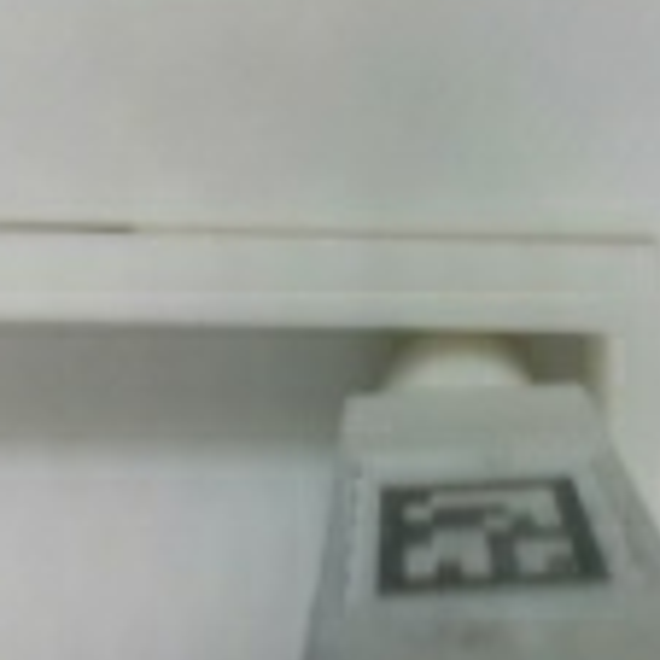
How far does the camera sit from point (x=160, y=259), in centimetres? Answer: 12cm.
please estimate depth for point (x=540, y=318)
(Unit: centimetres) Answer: 11cm.
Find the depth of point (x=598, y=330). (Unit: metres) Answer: 0.11m.
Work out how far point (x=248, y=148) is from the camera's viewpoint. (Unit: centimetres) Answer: 12cm.
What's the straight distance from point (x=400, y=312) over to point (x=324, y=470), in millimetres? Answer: 36mm.
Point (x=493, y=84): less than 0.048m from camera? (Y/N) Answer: N.
